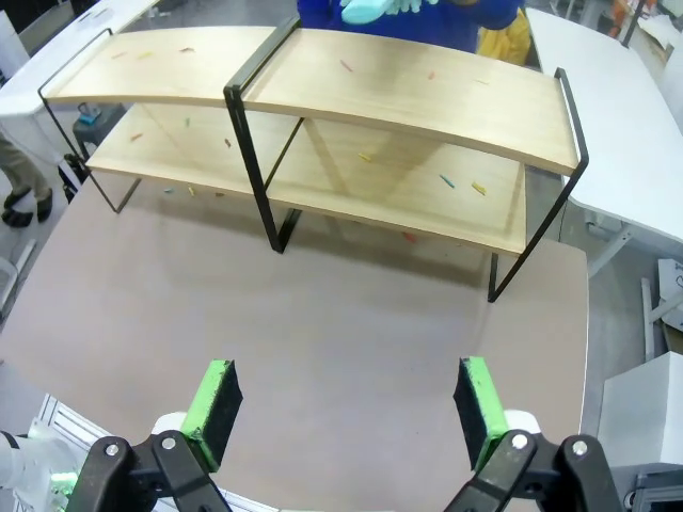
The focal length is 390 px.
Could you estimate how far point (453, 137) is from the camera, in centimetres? roughly 38.3 centimetres
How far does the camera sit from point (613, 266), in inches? roughly 61.5 inches
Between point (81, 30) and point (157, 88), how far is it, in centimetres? roughly 166.1 centimetres
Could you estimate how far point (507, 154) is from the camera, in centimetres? roughly 37.8 centimetres
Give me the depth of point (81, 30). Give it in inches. roughly 53.1 inches
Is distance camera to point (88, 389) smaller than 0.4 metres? no
